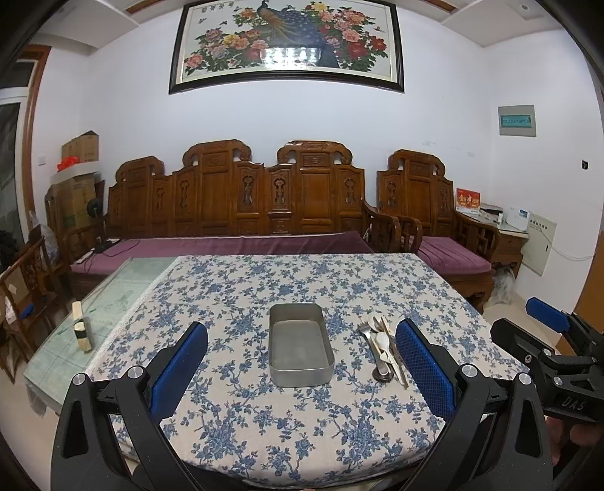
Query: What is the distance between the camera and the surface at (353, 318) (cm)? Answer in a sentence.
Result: It's 59 centimeters away.
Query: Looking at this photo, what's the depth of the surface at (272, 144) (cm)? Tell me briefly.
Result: Roughly 148 centimeters.
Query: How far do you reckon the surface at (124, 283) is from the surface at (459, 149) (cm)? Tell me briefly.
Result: About 239 centimeters, straight-line.
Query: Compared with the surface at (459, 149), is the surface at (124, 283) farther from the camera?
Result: Nope
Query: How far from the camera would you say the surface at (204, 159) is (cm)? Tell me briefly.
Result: About 146 centimeters.
